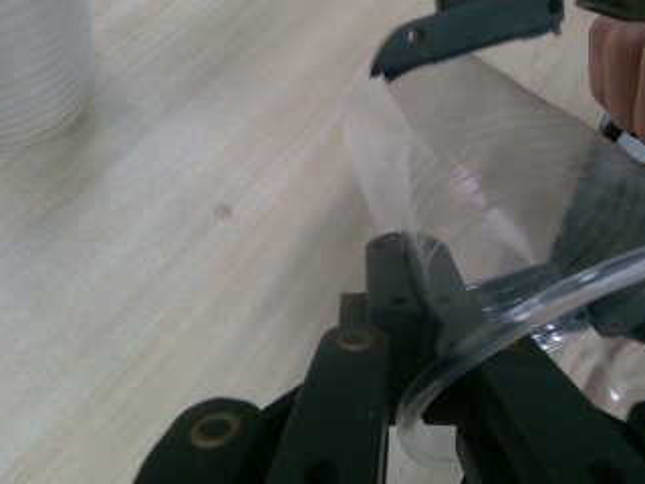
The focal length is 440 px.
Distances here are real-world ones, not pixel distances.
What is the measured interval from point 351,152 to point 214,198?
0.211ft

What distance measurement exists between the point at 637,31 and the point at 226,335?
170 mm

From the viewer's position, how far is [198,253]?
16.4 cm

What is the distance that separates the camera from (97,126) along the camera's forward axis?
0.161 m

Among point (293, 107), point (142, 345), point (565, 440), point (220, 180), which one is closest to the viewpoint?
point (565, 440)

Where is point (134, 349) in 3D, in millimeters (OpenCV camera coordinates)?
(-61, 35, 149)

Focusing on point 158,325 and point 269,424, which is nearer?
point 269,424

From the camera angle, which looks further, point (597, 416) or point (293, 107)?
point (293, 107)

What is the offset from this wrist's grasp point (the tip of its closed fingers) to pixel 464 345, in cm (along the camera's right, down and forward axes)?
(0.4, 0.9, -4.3)

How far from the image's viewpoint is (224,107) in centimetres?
18.1

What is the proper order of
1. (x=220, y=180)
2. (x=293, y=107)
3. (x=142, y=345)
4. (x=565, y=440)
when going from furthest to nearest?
1. (x=293, y=107)
2. (x=220, y=180)
3. (x=142, y=345)
4. (x=565, y=440)

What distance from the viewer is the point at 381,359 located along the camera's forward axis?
0.219 ft

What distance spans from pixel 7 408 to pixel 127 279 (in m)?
0.048

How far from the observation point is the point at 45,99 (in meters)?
0.139

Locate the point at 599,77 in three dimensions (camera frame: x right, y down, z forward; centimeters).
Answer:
(10.2, -6.0, 15.1)

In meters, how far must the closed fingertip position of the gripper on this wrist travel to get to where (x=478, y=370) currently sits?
0.049

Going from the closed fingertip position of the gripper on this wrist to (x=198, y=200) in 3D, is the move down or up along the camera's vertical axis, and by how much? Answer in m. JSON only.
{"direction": "up", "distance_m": 0.023}

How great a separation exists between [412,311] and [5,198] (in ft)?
0.444

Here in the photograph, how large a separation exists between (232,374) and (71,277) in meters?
0.061

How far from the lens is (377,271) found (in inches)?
3.61

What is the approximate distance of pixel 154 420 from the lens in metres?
0.147

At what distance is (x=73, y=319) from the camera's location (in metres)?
0.145

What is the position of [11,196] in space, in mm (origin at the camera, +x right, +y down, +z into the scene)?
(-97, -14, 146)

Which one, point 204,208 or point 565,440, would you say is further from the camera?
point 204,208

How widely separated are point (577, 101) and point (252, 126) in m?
0.235

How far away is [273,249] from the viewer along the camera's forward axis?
0.176m

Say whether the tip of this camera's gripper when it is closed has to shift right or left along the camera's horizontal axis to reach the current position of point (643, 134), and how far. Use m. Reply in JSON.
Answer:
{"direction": "right", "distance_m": 0.086}
